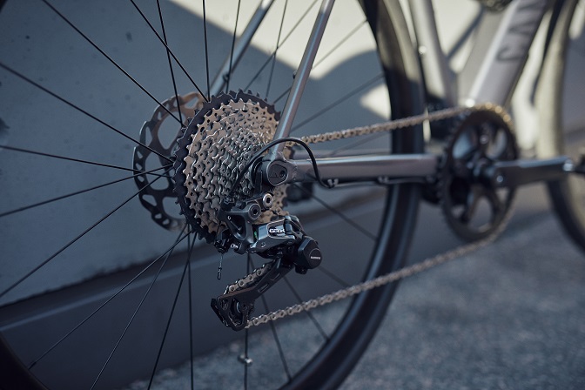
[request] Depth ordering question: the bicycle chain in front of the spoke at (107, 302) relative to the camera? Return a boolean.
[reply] False
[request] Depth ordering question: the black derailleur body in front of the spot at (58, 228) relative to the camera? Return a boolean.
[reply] True
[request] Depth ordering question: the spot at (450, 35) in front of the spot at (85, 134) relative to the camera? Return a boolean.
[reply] False
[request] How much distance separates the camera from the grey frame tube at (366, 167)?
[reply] 1082 millimetres
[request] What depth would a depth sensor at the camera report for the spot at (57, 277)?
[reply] 1128 millimetres
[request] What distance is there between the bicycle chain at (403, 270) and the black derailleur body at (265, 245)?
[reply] 283 millimetres
